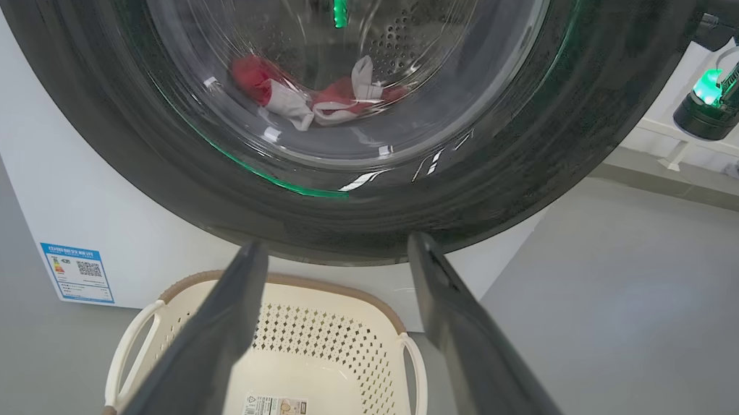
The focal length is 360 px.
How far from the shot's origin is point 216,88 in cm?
29.8

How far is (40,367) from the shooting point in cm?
38.7

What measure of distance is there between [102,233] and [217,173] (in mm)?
188

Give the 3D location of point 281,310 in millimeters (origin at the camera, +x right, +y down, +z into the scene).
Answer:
(-111, 129, 446)

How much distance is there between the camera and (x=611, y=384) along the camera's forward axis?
58.5 cm

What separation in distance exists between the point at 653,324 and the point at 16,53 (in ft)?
3.324

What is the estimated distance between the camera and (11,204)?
526 mm

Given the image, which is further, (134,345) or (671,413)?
(671,413)

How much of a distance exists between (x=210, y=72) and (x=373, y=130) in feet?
0.532

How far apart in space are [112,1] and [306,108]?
0.604 ft

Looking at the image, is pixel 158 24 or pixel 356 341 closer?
pixel 158 24

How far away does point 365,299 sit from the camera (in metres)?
0.437

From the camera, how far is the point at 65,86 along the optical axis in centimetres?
22.6

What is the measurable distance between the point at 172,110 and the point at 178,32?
0.204 feet

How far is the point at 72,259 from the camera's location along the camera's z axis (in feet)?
1.266

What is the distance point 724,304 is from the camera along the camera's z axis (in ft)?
2.725

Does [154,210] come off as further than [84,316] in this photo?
No

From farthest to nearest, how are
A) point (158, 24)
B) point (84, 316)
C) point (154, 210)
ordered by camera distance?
point (84, 316) > point (154, 210) > point (158, 24)

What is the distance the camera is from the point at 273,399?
0.441m

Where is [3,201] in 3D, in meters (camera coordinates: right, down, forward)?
(-0.608, -0.007, 0.528)

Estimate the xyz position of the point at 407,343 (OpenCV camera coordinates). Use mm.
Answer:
(40, 149, 400)

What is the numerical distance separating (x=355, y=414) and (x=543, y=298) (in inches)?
17.05

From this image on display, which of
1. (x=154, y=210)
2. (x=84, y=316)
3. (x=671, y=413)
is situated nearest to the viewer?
(x=154, y=210)
